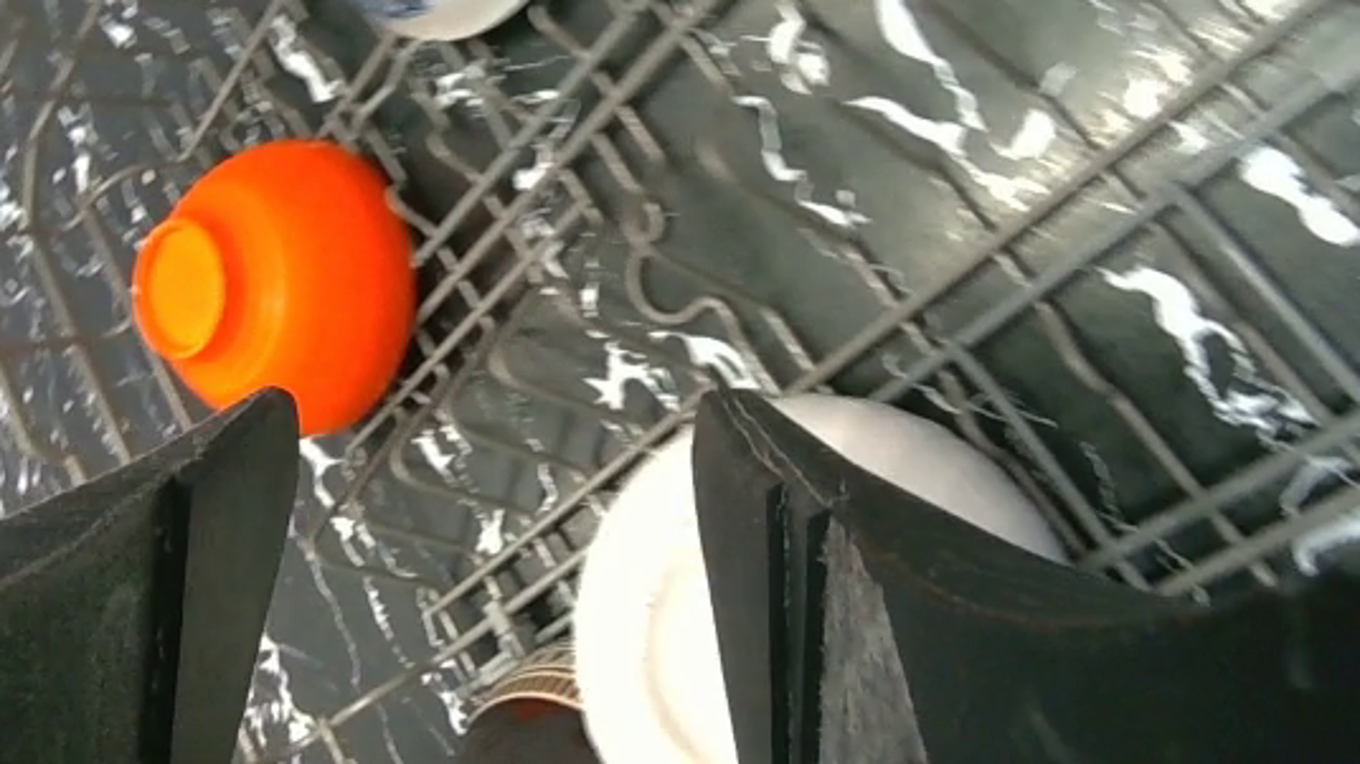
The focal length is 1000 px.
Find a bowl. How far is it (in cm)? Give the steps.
Location: (275, 280)
Opposite edges: (192, 188), (387, 384)
Size in the image = sqrt((387 - 192)^2 + (384 - 188)^2) = 276 px
True size ≈ 9.7 cm
Distance = focal length * true size / size in the image = 1000 * 9.7 / 276 = 35.1 cm
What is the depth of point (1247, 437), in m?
0.212
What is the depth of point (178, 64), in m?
0.452
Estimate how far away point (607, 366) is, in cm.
31.7
